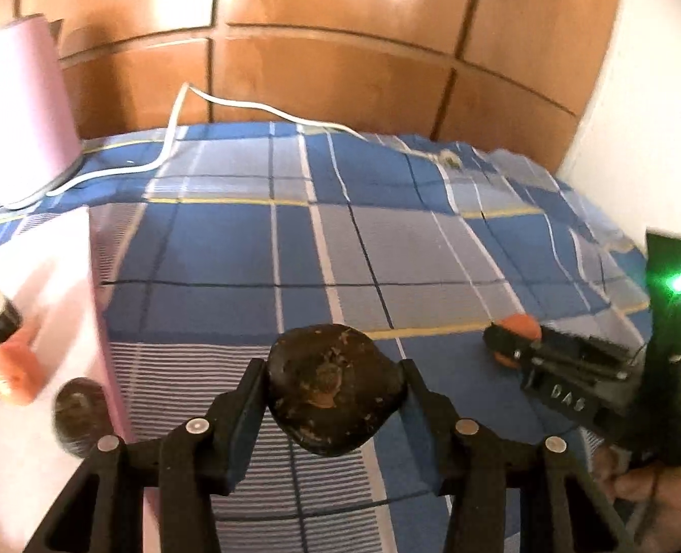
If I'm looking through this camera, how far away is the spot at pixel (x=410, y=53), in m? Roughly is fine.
Around 0.40 m.
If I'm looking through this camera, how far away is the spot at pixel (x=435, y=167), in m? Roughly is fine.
Around 0.37 m.
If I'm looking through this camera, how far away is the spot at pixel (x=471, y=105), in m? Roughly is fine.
Around 0.48 m.
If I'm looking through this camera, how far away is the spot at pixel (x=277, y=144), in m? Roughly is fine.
Around 0.38 m.
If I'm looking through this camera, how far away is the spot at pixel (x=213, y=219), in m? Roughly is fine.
Around 0.26 m.
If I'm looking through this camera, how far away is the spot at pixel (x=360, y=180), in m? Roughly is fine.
Around 0.35 m.
